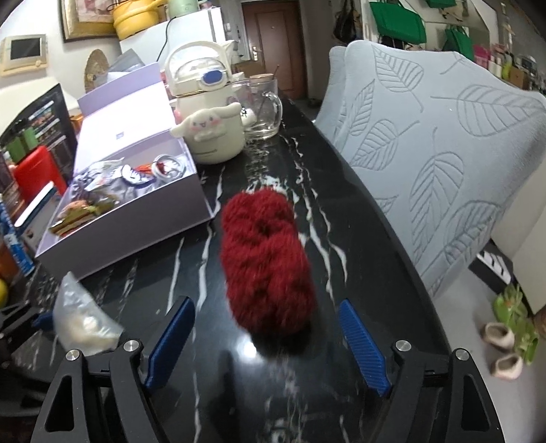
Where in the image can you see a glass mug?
[263,108]

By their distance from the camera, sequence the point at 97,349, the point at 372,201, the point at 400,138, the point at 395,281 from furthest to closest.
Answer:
1. the point at 400,138
2. the point at 372,201
3. the point at 395,281
4. the point at 97,349

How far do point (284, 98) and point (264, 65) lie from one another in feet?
10.85

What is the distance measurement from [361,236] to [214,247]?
0.14 m

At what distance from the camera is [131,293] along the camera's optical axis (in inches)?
6.88

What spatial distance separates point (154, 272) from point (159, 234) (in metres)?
0.04

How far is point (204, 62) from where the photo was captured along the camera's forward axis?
24.9cm

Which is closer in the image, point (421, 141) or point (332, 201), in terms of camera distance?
point (332, 201)

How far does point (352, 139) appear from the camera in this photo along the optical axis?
1.399 ft

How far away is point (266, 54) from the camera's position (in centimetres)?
298.4

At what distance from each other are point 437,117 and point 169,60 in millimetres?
385

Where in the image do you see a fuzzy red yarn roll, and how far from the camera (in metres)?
(268, 265), 0.113 metres

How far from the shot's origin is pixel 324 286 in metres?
0.17

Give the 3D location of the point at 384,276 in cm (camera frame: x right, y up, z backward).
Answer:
(9.2, -4.5, -16.7)

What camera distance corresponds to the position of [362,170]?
395 millimetres

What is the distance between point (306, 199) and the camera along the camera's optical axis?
0.822ft

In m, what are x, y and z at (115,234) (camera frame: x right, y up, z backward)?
(-0.161, -0.011, -0.191)

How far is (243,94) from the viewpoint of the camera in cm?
31.6

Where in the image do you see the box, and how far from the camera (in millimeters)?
(133,229), 198 millimeters

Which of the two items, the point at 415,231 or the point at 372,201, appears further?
the point at 415,231

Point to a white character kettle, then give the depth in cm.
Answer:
[210, 123], 26.6 cm
